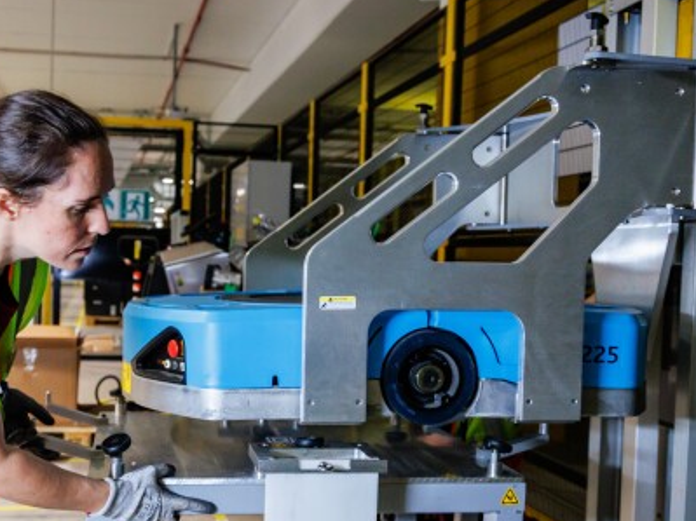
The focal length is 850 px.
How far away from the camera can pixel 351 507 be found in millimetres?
1671

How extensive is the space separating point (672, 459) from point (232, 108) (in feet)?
45.4

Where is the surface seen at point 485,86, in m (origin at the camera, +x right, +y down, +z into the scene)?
(0.73, -0.94, 4.85)

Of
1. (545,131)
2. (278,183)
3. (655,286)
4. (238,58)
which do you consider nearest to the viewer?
(545,131)

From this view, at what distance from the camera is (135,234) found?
8.47 metres

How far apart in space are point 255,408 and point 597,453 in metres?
1.27

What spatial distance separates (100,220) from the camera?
5.32 ft

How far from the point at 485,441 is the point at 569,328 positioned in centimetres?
35

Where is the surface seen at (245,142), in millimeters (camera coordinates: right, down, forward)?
(-2258, -2567, 18474)

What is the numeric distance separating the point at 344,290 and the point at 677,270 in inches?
38.1

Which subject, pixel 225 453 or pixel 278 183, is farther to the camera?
pixel 278 183

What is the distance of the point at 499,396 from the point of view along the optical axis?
179 cm

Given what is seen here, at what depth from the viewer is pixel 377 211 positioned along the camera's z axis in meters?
1.66

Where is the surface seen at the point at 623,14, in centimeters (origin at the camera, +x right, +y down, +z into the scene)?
(69, -63, 234)

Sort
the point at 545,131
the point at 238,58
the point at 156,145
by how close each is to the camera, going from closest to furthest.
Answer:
the point at 545,131 < the point at 238,58 < the point at 156,145

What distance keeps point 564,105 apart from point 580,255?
305 mm

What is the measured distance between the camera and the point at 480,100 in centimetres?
486

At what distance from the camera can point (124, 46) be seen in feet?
42.1

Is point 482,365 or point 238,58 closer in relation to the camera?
point 482,365

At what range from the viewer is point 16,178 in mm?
1466

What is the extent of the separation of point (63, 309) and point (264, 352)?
16.5 meters

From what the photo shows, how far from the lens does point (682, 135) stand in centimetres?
194

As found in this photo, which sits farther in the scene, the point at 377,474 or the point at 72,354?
the point at 72,354
